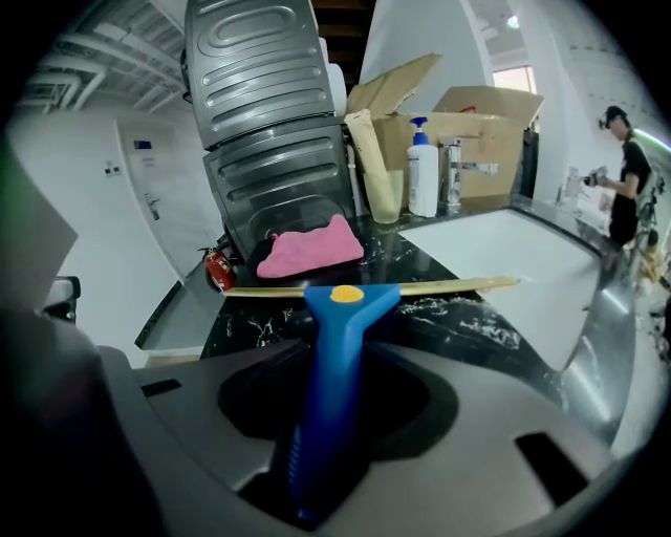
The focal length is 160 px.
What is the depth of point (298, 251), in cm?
24.0
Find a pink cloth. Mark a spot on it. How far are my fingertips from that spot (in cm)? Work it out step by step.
Where the fingertips would meet: at (325, 339), depth ≈ 10.7 cm
Pink cloth: at (309, 251), depth ≈ 23.4 cm
Ahead = object depth − fingertip depth = 23.4 − 10.7 = 12.7 cm
Right of the fingertips ≈ -3.1 cm
Down from the fingertips ≈ -7.5 cm
Distance = √(ahead² + right² + down²) = √(12.7² + (-3.1)² + (-7.5)²) = 15.1 cm
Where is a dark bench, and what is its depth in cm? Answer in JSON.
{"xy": [471, 320], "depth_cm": 10.3}
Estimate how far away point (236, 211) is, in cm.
51.3
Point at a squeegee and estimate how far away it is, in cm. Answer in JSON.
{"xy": [343, 307], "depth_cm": 11.4}
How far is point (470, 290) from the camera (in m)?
0.125
